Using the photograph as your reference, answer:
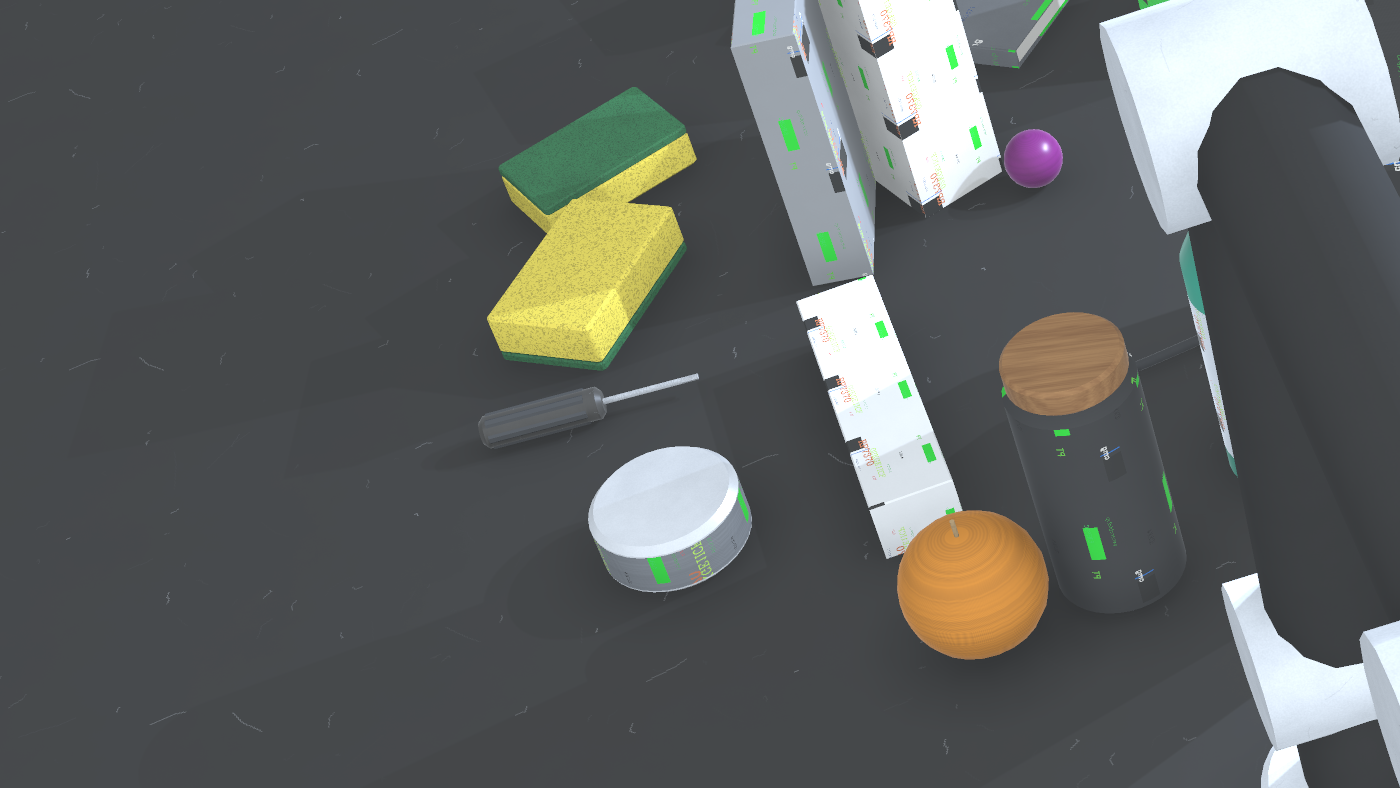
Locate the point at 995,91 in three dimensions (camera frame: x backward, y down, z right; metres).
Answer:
(-1.940, -0.188, 0.183)

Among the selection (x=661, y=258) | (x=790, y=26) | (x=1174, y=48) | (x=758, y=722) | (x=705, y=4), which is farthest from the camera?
(x=705, y=4)

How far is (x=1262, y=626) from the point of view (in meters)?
1.33

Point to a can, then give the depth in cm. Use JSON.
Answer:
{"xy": [670, 519], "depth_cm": 167.4}

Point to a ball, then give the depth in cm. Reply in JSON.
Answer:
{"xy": [1033, 158], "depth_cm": 183.1}

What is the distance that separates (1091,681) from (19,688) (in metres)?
0.63

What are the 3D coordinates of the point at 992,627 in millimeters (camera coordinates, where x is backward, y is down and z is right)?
(-1538, 115, 144)

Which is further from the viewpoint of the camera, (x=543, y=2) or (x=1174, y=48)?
(x=543, y=2)

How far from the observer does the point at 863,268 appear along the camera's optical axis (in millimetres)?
1835

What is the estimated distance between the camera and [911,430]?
166.7cm

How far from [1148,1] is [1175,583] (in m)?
0.48

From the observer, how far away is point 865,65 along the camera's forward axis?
71.30 inches

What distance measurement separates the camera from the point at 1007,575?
1536 millimetres

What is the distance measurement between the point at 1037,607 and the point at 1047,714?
53 millimetres

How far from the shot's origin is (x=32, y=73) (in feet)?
7.56

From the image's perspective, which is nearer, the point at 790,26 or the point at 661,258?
the point at 790,26

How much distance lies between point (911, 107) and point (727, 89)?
9.27 inches

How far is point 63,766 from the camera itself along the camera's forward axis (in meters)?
1.72

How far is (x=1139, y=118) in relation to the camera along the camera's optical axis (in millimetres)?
1038
